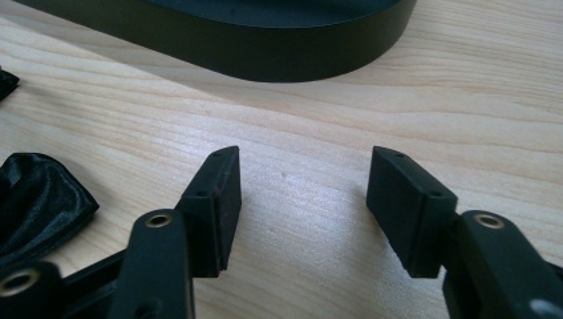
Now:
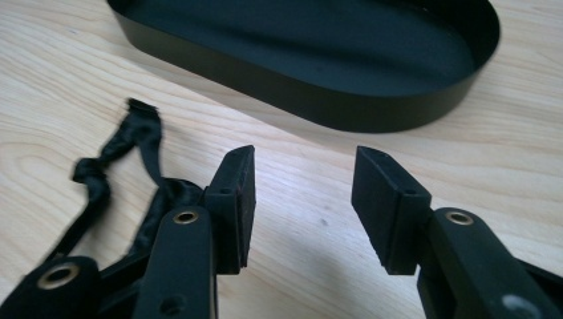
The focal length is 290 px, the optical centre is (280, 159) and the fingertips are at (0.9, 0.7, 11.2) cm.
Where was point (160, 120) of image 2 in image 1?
[21, 82]
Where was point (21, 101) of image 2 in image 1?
out of view
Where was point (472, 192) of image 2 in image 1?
[406, 141]
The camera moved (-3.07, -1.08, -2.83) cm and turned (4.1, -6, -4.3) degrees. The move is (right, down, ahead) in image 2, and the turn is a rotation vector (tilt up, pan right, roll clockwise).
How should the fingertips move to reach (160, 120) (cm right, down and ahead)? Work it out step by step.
In image 1: (21, 82)
Lens distortion: small
Without the rotation = (21, 82) rotated by (-4.1, 6, 4.3) degrees = (80, 93)
Disparity in x = 80 - 160 = -80 px
Pixels from centre = 80 - 280 = -200 px
Depth = (focal length * move right - pixels from centre * move ahead) / disparity = (290 * (-3.07) - (-200) * (-2.83)) / (-80) = (-890.3 - 566) / (-80) = -1456.3 / (-80) = 18.2 cm
Right of the camera = (x - centre x) * depth / focal length = (160 - 280) * 18.2 / 290 = -7.5 cm
Down from the camera = (y - centre y) * depth / focal length = (120 - 159) * 18.2 / 290 = -2.4 cm
Offset = (right, down, depth) - fingertips = (-7.5, -2.4, 18.2) - (0.9, 0.7, 11.2) = (-8.4, -3.1, 7.0) cm
Would closing now pinch that exact spot? no
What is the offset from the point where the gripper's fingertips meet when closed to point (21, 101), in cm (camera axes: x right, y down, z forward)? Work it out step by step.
In image 1: out of view, so can't triangulate
Estimated depth: about 20.1 cm
Right of the camera: about -18.2 cm
Down from the camera: about -4.0 cm
Offset = (right, down, depth) - fingertips = (-18.2, -4.0, 20.1) - (0.9, 0.7, 11.2) = (-19.1, -4.7, 8.9) cm
Would closing now pinch that exact spot? no
